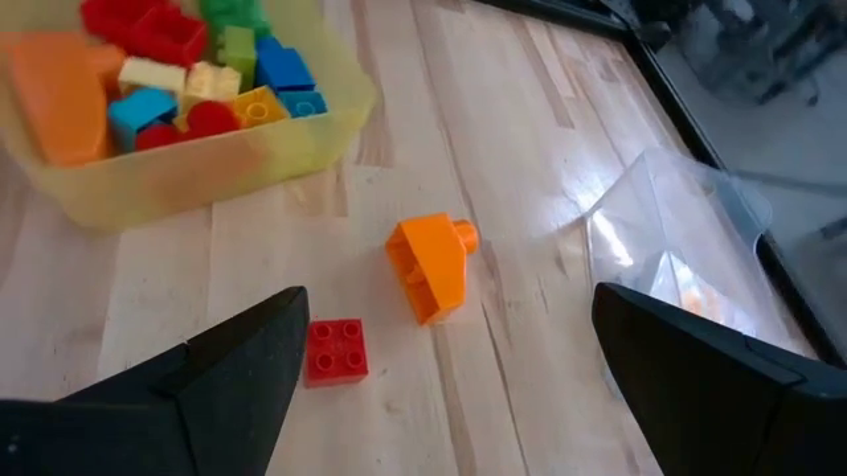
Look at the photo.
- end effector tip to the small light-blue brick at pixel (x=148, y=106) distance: 0.239 m
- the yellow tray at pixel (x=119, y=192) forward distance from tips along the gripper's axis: 0.115 m
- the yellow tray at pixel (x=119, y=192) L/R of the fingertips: left
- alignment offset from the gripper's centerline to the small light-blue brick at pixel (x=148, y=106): 0.170 m to the left; 0.038 m up
